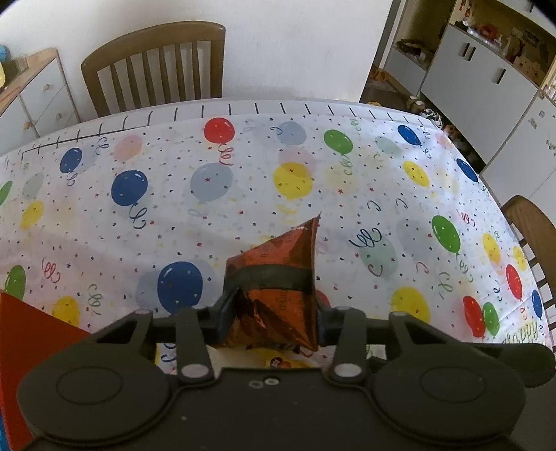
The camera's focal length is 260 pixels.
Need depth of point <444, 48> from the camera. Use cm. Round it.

134

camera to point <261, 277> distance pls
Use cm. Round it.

13

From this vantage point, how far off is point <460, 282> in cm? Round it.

22

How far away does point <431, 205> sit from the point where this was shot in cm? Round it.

28

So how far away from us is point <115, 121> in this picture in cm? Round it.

29

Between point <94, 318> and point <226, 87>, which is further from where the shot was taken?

point <226, 87>

